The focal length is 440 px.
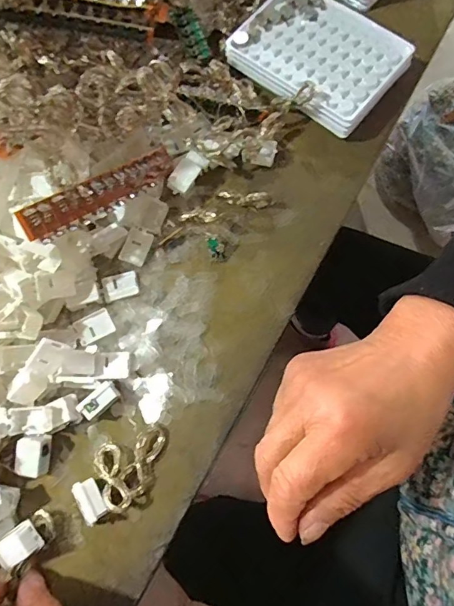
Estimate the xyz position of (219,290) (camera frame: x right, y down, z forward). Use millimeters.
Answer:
(-6, -10, 342)

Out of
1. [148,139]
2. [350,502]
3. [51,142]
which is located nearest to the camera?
[350,502]

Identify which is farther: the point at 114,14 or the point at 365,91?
the point at 365,91

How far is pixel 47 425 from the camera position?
306 millimetres

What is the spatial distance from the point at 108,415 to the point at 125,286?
9.6 cm

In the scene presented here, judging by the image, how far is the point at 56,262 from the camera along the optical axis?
31.1cm

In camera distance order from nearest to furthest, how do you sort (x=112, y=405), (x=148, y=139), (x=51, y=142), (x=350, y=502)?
(x=350, y=502), (x=51, y=142), (x=112, y=405), (x=148, y=139)

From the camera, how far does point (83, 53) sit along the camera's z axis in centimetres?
33.2

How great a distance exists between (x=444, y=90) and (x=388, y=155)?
0.659 feet

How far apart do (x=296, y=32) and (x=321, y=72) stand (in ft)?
0.153

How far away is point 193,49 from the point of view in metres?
0.364

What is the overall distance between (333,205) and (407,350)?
16.2cm

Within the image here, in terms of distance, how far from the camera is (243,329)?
0.332 m

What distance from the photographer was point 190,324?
0.334m

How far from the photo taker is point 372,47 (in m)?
0.363

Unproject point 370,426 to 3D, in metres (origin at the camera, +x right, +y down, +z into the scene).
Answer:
(0.065, 0.056, 0.203)

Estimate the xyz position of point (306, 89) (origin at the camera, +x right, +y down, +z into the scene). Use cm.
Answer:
(6.3, -16.8, 34.4)

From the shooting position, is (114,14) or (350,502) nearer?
(350,502)

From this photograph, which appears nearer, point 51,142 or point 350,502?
point 350,502

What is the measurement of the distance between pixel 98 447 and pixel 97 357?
0.062m

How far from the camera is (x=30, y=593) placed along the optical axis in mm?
278

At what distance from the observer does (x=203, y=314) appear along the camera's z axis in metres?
0.336

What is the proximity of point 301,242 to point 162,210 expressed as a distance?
113 mm
